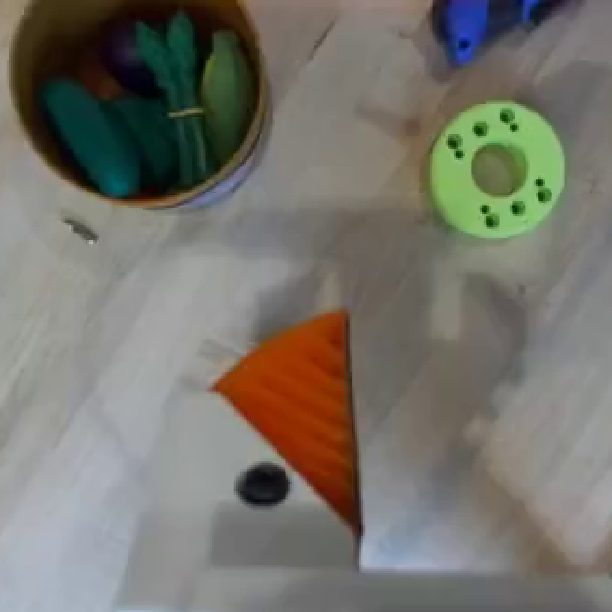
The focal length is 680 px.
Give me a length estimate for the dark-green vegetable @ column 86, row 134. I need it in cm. 7.8 cm.
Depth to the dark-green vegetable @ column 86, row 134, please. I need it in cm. 38.9 cm.
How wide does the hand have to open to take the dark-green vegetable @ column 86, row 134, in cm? 2.9 cm.
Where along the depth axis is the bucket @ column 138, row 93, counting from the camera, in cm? 43.2 cm.
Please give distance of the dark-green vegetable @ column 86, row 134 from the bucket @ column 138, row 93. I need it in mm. 61 mm.
